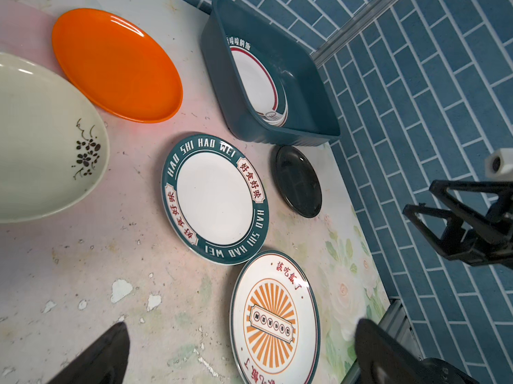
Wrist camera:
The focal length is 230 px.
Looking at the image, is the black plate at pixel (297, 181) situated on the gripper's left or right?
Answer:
right
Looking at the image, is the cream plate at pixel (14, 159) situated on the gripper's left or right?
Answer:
left
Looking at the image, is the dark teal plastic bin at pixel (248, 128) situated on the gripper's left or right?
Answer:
right
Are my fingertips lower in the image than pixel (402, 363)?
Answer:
no
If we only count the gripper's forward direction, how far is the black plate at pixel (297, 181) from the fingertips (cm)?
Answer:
39.0 centimetres
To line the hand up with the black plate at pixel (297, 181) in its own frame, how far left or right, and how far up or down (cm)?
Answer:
12.3 centimetres to the right; 10.6 centimetres down
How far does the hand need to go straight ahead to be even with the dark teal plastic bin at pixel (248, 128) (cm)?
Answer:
32.7 centimetres
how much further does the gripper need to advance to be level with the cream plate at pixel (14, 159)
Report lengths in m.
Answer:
0.140 metres
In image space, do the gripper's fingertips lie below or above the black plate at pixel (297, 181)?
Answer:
below
